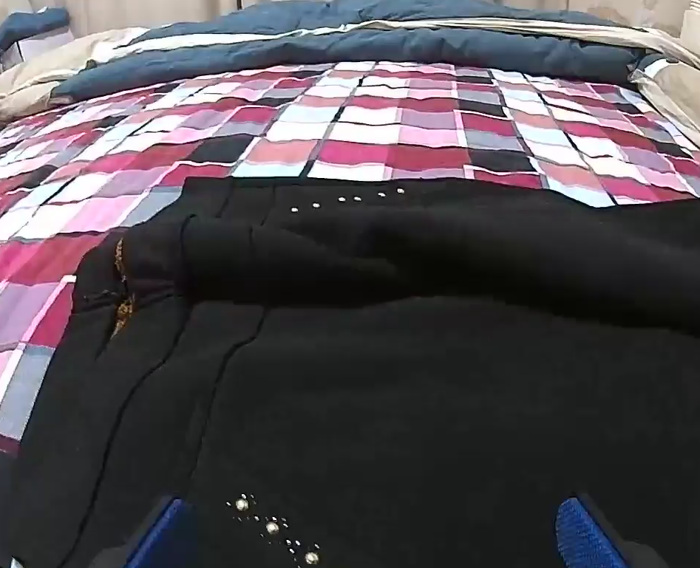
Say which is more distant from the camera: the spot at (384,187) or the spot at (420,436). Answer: spot at (384,187)
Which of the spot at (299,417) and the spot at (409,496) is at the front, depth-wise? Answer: spot at (409,496)
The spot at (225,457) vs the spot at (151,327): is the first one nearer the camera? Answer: yes
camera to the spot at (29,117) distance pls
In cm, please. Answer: 84.2
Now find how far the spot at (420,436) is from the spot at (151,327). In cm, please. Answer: 14.7
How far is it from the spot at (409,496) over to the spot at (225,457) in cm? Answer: 7.2
